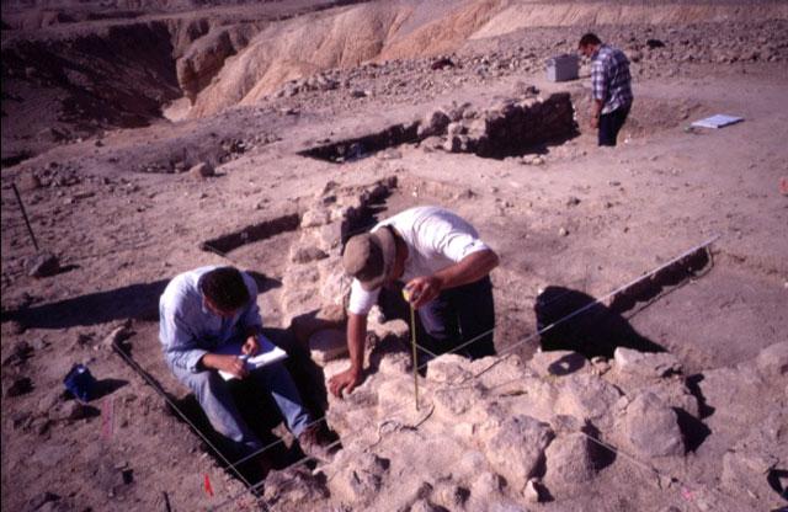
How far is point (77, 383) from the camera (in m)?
3.64
